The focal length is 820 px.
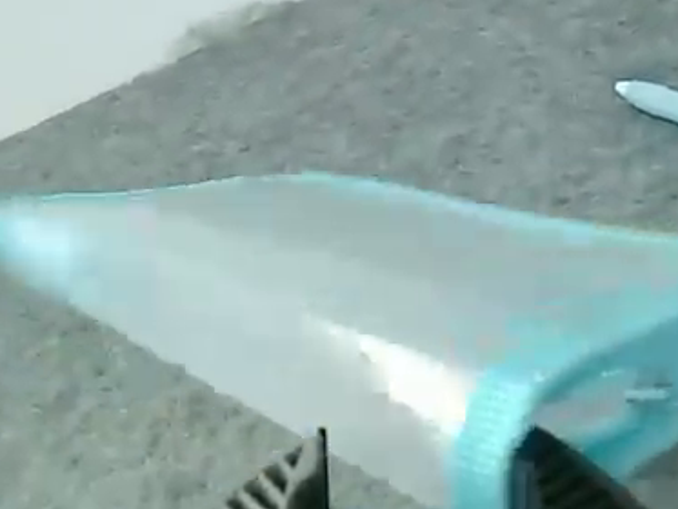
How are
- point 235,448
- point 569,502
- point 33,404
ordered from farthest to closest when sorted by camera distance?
point 33,404
point 235,448
point 569,502

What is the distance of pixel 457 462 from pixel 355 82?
291mm

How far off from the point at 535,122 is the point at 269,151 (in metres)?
0.12

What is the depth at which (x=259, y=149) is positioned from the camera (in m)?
0.38

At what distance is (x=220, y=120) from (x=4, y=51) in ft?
0.40

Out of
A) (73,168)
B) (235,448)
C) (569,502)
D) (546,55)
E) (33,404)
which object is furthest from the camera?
(73,168)

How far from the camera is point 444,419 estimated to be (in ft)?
0.41

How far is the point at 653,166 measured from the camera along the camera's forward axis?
11.43 inches

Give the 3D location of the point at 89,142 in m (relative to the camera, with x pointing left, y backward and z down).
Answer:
(0.123, -0.429, -0.055)

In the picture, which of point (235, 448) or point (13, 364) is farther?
point (13, 364)

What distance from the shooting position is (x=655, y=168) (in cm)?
28.9

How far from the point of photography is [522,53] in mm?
361

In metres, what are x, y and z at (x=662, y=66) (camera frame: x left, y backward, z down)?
(-0.129, -0.325, -0.075)

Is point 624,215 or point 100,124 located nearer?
point 624,215

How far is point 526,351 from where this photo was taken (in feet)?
0.41

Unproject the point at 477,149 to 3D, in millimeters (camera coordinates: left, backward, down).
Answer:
(-55, -328, -42)

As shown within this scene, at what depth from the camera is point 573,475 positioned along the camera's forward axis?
0.357 feet

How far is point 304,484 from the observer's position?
4.33 inches

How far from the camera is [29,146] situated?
1.465 feet

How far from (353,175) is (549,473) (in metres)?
0.24

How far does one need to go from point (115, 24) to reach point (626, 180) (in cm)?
28.0

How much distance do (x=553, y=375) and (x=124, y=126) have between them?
348 millimetres

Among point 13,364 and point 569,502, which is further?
point 13,364
